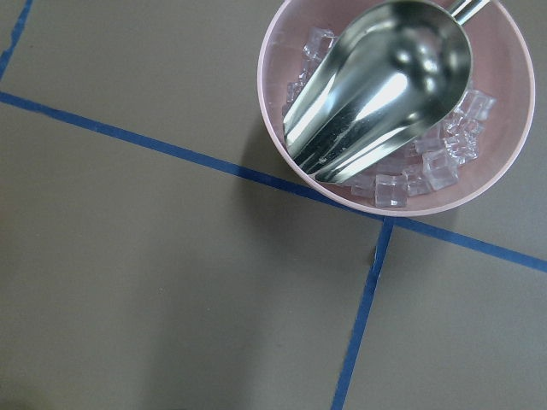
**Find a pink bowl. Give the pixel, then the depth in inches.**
(272, 85), 12.5 in

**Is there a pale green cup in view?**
no

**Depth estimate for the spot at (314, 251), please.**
roughly 14.3 in

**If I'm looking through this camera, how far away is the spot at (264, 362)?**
roughly 13.7 in

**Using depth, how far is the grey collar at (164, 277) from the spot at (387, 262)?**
I'd need a view that shows the grey collar, and this one doesn't.

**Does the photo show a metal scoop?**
yes

